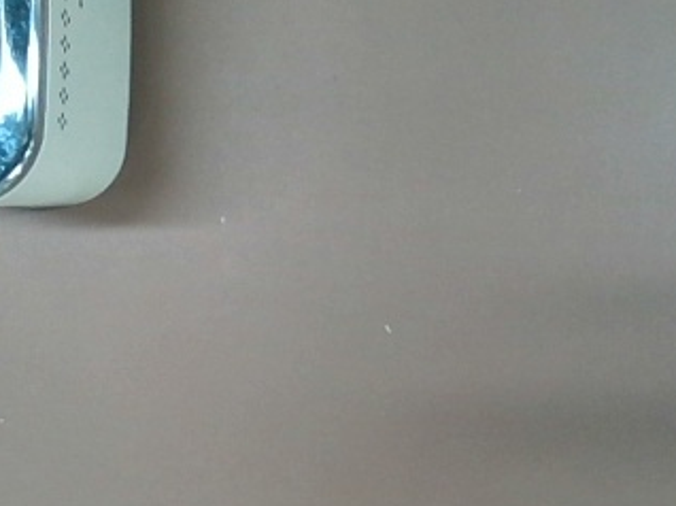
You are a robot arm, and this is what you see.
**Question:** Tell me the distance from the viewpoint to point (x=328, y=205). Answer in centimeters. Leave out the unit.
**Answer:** 58.1

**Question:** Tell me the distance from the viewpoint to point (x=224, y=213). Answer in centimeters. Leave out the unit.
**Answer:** 58.4

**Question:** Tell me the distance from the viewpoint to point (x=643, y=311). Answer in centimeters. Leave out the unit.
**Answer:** 57.9

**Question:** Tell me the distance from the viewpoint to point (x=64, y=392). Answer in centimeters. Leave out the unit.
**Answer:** 59.4

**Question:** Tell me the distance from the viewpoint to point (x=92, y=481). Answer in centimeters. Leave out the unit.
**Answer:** 59.7

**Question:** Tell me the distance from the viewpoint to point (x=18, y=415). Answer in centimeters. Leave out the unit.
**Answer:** 59.6

